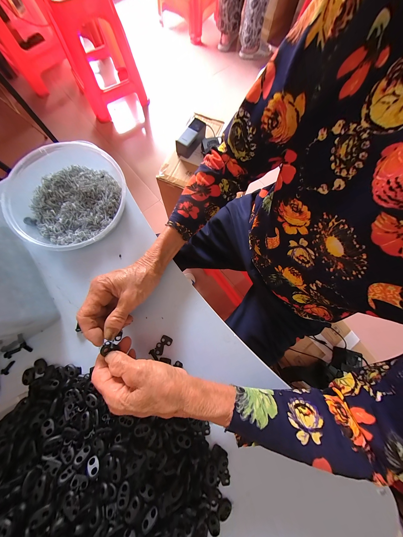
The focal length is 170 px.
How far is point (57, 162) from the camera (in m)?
0.272
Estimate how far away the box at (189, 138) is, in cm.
62.1
